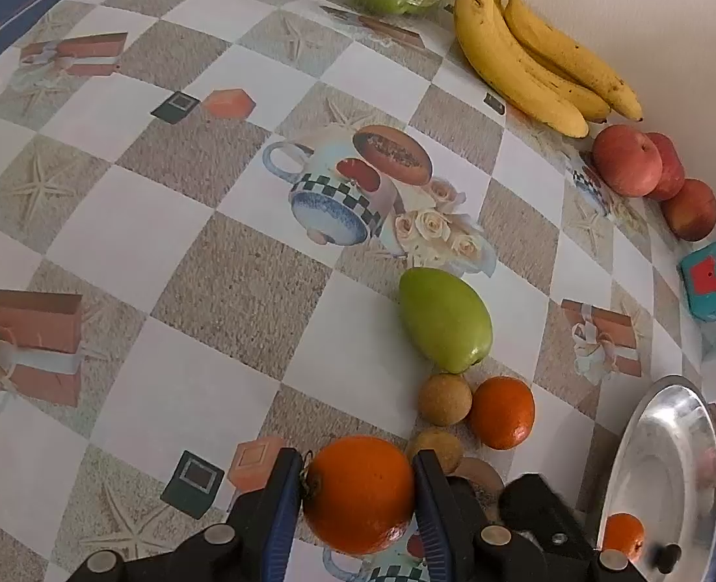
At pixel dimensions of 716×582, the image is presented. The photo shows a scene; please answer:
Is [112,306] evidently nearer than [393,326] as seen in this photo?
Yes

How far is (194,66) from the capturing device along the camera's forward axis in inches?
8.37

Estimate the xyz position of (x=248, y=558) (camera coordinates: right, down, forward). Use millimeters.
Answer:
(-21, 50, 62)

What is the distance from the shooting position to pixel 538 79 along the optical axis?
30.2cm

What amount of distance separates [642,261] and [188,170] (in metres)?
0.374

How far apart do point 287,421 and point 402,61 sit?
0.269 meters

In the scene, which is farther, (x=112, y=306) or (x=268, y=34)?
(x=268, y=34)

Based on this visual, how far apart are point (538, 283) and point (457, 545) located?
0.210 m

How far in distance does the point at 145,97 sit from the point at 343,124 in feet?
0.400

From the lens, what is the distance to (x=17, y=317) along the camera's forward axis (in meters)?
0.134

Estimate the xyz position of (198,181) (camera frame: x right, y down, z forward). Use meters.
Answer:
(-0.081, -0.058, 0.188)

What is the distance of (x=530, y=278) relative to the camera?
242 millimetres

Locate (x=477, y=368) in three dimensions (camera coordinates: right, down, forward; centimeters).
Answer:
(6.4, 4.0, 20.5)

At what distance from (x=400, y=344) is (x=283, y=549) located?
0.129m

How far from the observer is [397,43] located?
0.932ft

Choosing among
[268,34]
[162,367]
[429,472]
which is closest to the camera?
[429,472]

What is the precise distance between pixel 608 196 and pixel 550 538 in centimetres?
31.9

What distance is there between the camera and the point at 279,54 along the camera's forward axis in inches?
9.32

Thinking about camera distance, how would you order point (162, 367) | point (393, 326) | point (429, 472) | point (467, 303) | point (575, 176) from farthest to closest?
point (575, 176) → point (393, 326) → point (467, 303) → point (162, 367) → point (429, 472)

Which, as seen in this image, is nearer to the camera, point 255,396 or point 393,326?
point 255,396

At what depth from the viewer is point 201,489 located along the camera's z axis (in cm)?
14.0

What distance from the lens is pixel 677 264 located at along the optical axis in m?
0.349

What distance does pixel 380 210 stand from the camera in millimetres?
217
